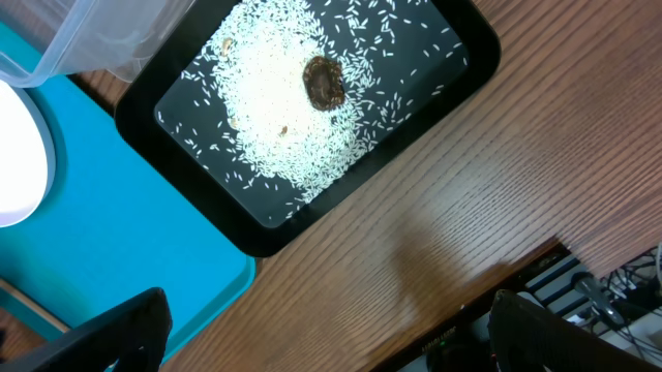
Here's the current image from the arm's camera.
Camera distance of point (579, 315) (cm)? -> The distance from the camera to point (579, 315) is 32.3 cm.
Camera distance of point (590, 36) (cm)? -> The distance from the camera to point (590, 36) is 26.1 cm.
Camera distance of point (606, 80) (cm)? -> The distance from the camera to point (606, 80) is 27.0 cm.
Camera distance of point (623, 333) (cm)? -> The distance from the camera to point (623, 333) is 32.5 cm.
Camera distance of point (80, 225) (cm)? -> The distance from the camera to point (80, 225) is 37.2 cm.
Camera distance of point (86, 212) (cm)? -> The distance from the camera to point (86, 212) is 36.5 cm.
